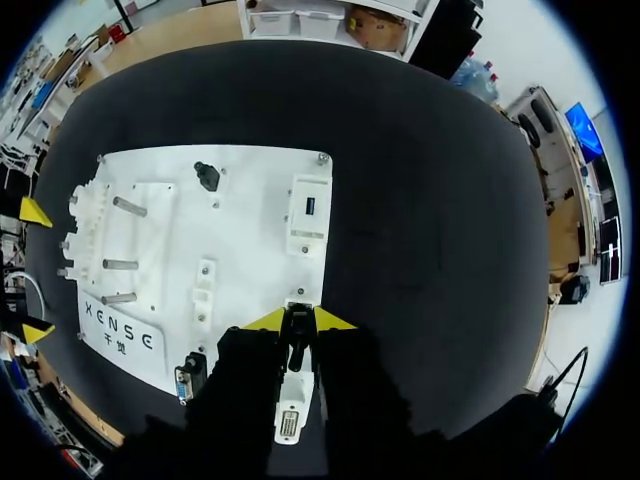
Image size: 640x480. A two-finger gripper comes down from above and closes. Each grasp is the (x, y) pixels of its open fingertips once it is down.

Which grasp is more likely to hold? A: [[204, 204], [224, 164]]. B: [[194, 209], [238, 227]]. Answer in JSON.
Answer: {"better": "A", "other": "misses"}

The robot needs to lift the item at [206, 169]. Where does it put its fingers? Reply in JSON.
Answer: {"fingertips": [[195, 181], [234, 186]]}

